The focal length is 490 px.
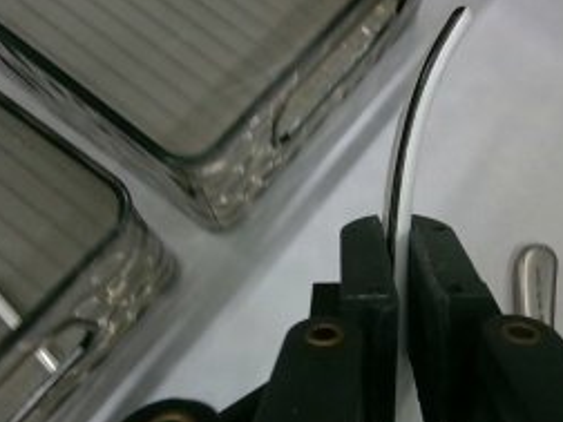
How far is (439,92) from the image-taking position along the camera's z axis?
225 mm

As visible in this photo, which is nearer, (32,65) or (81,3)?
(32,65)

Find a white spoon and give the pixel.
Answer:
[416,123]

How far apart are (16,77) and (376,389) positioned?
20.5 centimetres

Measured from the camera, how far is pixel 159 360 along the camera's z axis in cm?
19.0

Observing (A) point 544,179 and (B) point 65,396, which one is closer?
(B) point 65,396

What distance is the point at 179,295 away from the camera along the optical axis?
19.7 cm

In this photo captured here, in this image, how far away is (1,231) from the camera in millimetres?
204

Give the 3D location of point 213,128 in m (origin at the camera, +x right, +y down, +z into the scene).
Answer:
(-0.028, -0.036, 0.217)

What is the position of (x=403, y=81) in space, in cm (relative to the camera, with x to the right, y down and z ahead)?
(5.8, -6.2, 22.6)

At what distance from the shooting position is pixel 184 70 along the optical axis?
0.738ft

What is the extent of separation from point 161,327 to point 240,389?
39 mm

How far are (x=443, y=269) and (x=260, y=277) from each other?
12.7 cm

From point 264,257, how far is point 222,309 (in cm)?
2.6

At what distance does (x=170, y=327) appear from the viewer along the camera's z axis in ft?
0.636

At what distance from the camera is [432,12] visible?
0.239m

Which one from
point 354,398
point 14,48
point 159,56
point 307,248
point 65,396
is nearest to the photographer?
point 354,398

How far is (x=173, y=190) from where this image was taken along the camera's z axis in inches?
6.97
